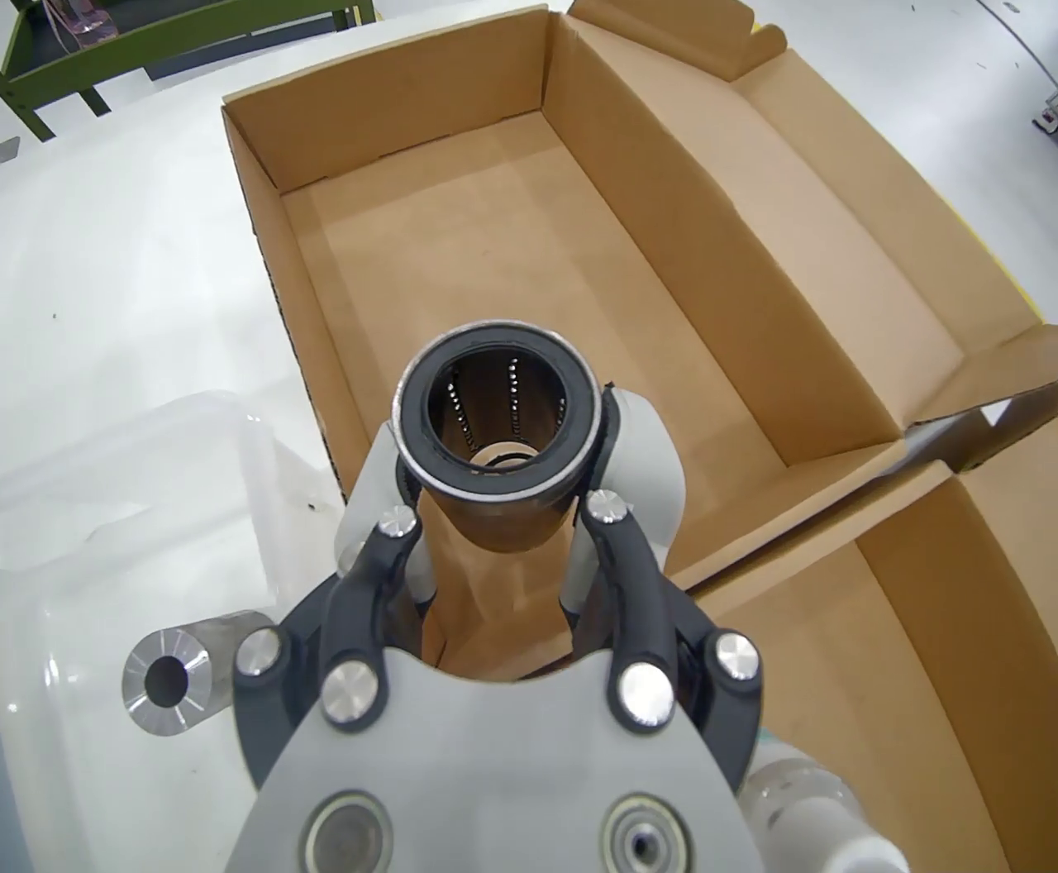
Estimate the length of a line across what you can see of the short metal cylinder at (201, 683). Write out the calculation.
Actual size ≈ 3.4 cm
Opposite edges: (189, 624), (209, 716)
Size in pixels = √((209 - 189)² + (716 - 624)²) = 94 px
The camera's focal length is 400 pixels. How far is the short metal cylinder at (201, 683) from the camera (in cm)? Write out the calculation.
Depth = focal length · actual size / size in pixels = 400 · 3.4 / 94 = 14.5 cm
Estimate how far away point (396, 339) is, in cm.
23.1
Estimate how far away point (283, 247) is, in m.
0.211
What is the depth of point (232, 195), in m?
0.269
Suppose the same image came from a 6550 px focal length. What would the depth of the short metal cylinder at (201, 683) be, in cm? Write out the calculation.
Depth = focal length · actual size / size in pixels = 6550 · 3.4 / 94 = 236.9 cm
